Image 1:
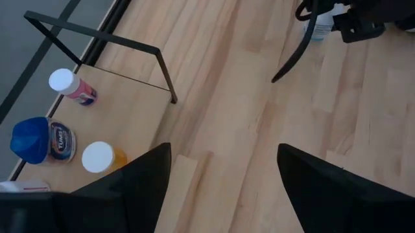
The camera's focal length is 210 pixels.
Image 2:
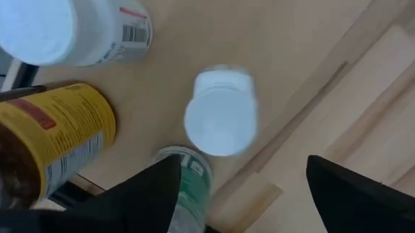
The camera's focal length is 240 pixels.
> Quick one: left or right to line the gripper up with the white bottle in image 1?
Left.
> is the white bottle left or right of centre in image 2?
Left.
